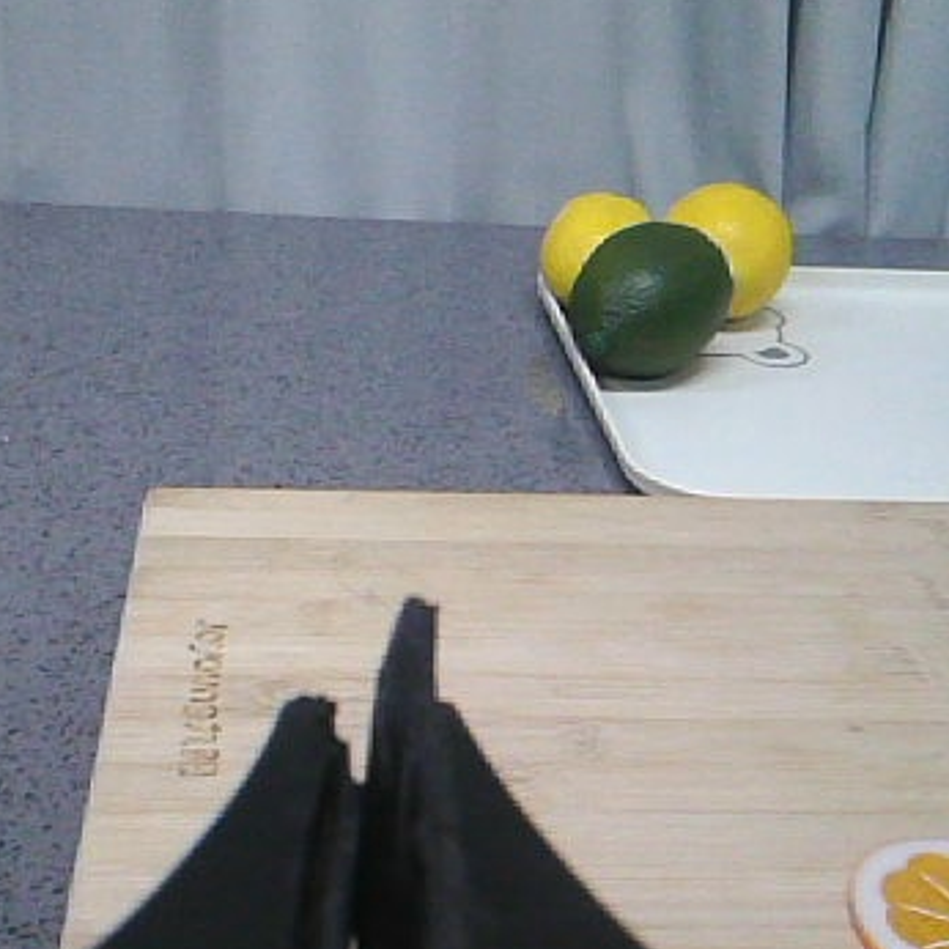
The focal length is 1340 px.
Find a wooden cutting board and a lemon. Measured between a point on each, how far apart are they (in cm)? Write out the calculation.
Wooden cutting board: at (725, 695), depth ≈ 38.5 cm
Lemon: at (739, 215), depth ≈ 65.9 cm
Difference in the image plane ≈ 20.7 cm
Depth difference = 65.9 − 38.5 = 27.4 cm
Distance = √(difference in the image plane² + depth difference²) = √(20.7² + 27.4²) = 34.3 cm
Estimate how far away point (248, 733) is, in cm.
35.8
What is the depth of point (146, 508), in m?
0.462
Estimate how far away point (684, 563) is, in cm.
44.8
